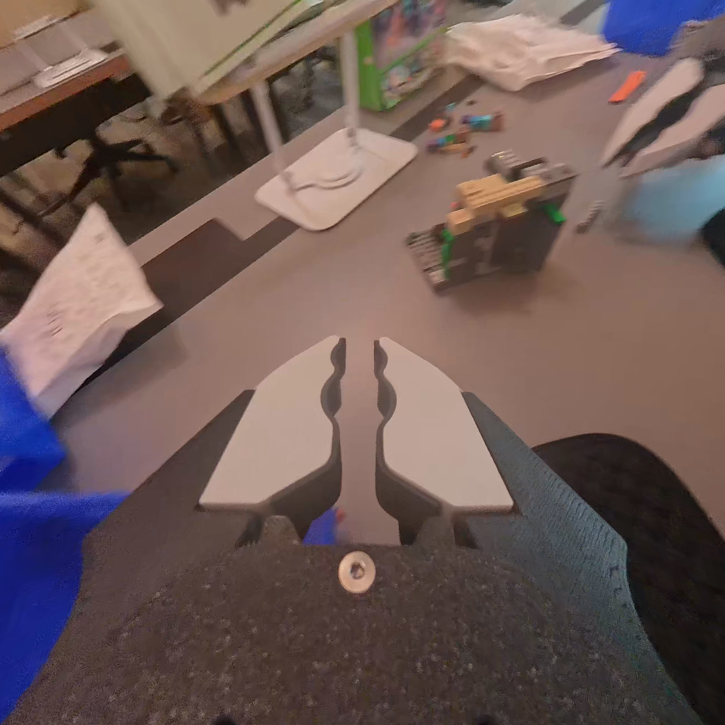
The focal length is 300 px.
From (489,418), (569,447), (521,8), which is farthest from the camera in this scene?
(521,8)

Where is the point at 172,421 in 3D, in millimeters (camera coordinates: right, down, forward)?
(-200, 62, 321)

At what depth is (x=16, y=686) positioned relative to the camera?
231mm

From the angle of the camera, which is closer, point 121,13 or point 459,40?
point 121,13

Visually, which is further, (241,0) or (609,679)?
(241,0)

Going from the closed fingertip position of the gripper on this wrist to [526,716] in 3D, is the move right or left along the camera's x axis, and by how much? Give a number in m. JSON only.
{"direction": "right", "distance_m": 0.021}

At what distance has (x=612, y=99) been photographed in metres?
0.455

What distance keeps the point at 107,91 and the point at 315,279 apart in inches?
58.20

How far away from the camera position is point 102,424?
0.332 metres

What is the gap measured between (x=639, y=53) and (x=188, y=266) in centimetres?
80.7

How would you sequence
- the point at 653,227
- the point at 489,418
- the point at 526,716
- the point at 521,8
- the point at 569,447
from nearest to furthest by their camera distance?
the point at 526,716, the point at 489,418, the point at 569,447, the point at 653,227, the point at 521,8

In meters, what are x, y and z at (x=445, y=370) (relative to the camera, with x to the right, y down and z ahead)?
(0.082, 0.008, 0.303)

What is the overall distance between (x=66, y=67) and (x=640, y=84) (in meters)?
1.637

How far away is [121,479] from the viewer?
30.0 cm

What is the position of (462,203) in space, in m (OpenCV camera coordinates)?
(0.093, -0.148, 0.283)

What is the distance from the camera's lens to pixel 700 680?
0.565 feet

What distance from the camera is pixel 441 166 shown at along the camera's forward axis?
45.1 cm

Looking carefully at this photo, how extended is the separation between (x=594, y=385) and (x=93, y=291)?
53.6cm

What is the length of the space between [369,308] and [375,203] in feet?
0.605

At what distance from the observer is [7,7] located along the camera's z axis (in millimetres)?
933

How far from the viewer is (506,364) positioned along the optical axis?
0.296 m

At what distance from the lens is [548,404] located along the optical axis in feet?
0.895

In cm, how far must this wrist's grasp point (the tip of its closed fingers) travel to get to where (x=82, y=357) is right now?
34.3

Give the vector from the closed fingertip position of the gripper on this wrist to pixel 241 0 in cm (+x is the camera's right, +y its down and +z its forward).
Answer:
(-10.5, -30.9, 12.3)

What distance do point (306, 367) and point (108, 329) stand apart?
32.1 centimetres

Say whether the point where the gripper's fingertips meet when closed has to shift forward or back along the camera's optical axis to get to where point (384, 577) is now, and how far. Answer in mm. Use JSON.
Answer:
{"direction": "back", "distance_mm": 95}

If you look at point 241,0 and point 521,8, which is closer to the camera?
point 241,0
